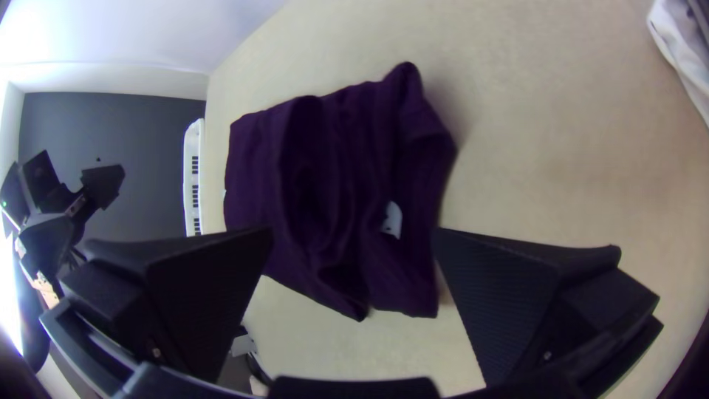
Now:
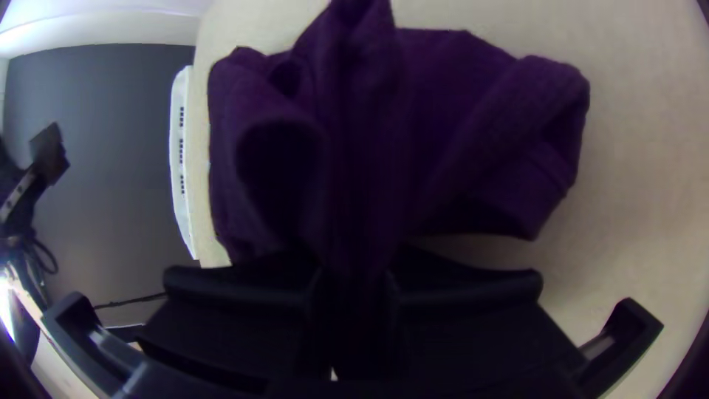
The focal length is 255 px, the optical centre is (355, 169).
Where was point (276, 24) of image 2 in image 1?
[270, 87]
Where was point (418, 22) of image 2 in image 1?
[348, 81]
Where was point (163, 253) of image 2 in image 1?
hidden
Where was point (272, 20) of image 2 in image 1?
[267, 83]
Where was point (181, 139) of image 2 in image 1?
[195, 185]
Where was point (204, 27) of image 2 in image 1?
[212, 84]
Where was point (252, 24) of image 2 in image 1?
[253, 86]
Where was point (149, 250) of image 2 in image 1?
hidden
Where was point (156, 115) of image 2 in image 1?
[169, 164]
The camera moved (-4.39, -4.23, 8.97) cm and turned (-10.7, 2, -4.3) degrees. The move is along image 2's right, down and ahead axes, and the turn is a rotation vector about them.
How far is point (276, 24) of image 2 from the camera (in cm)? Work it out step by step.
Match in image 1: (270, 87)
Lens distortion: too large to triangulate
Estimated depth ≈ 22.9 cm
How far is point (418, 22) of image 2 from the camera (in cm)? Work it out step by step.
Match in image 1: (348, 81)
Lens distortion: too large to triangulate
Estimated depth ≈ 12.9 cm
